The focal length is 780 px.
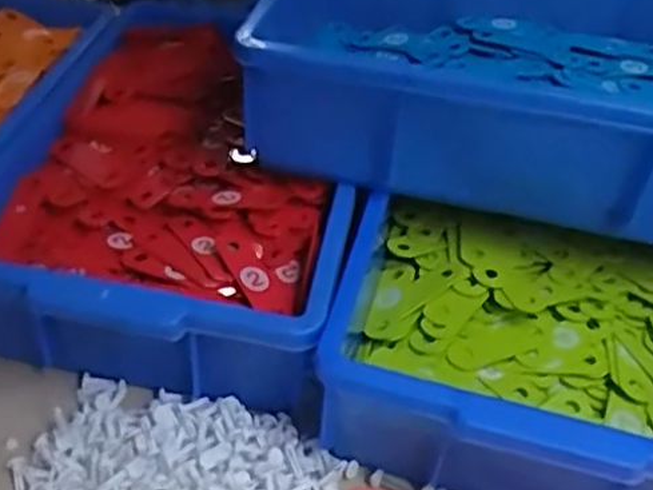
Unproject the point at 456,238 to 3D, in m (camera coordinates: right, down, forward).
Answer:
(0.090, -0.005, 0.550)

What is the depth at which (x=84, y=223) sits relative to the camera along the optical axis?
51.2 cm

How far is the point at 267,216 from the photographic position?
515mm

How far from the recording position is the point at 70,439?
0.458m

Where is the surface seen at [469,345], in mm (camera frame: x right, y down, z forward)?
(91, 63, 508)

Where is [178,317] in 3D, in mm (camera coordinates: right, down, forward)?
(-81, 39, 426)

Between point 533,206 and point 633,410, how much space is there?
13.7 cm

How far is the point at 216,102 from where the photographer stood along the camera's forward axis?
1.896 feet

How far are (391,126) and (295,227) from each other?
9.5cm

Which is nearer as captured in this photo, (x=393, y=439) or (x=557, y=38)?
(x=393, y=439)

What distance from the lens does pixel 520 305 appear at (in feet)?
1.717

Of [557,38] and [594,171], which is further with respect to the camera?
[557,38]

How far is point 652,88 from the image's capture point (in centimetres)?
58.6

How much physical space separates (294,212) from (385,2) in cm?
21.8

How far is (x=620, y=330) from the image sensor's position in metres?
0.526

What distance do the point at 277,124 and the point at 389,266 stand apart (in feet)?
0.430

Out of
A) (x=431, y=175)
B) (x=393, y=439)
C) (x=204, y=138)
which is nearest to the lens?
(x=393, y=439)

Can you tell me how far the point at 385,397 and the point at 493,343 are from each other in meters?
0.132

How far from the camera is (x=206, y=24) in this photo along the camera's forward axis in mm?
655

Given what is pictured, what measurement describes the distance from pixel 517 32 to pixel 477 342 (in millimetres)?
265

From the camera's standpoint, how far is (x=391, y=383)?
0.404 meters

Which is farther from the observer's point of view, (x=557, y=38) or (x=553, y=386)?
(x=557, y=38)

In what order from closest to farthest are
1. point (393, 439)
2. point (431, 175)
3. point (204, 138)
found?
point (393, 439)
point (431, 175)
point (204, 138)
